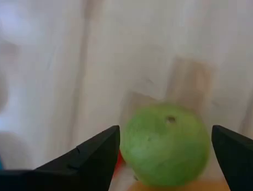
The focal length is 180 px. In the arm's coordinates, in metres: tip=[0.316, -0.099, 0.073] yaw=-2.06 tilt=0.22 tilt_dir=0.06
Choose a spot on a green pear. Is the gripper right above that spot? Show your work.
Green pear: pixel (165, 144)
Where the gripper would land: (168, 119)
Offset right in the picture ≈ -0.002 m
Offset up in the picture ≈ -0.017 m
Picture right, in the arm's axes = (cos(yaw), sin(yaw)) = (cos(-2.06), sin(-2.06)) = (-0.470, -0.883)
Picture up, in the arm's axes = (-sin(yaw), cos(yaw)) = (0.883, -0.470)
Move = offset right * picture right + offset up * picture up = -0.002 * (-0.470, -0.883) + (-0.017) * (0.883, -0.470) = (-0.014, 0.010) m
Goal = tip + move = (0.316, -0.099) + (-0.014, 0.010) = (0.302, -0.089) m
Length of the move = sqrt((-0.014)^2 + 0.010^2) = 0.017 m
Lined up (within 0.02 m)? 0.017 < 0.02, so yes
